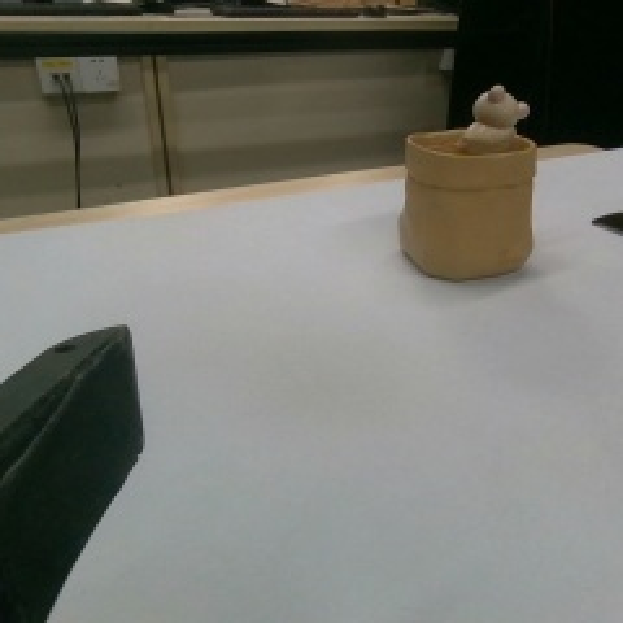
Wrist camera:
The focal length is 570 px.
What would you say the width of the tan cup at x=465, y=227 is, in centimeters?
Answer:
7 centimeters, roughly.
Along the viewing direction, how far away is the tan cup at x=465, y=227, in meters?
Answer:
Somewhere near 0.33 meters.
